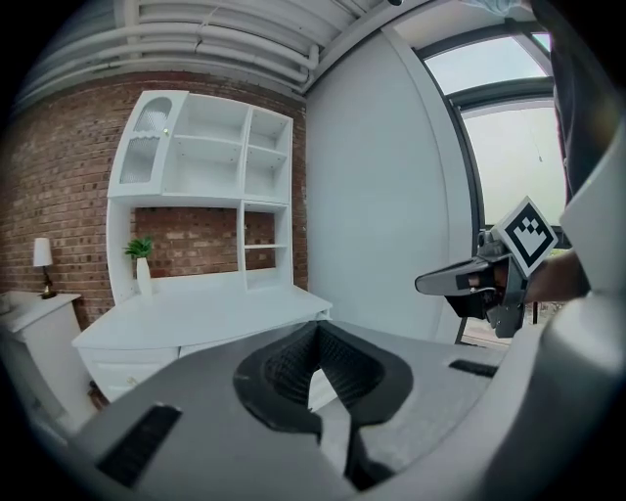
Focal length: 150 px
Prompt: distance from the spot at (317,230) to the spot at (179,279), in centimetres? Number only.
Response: 105.6

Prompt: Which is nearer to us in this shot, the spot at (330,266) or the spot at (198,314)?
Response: spot at (198,314)

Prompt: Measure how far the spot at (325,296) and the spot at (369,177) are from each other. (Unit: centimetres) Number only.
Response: 91.7

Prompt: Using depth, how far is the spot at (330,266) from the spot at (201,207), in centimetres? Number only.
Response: 100.5

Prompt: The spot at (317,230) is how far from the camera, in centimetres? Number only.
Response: 121.3

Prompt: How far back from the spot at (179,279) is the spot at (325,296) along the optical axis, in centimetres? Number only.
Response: 43.4

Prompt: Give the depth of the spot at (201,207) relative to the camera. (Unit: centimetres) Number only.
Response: 83.8

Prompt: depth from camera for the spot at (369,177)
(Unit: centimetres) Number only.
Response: 79.4

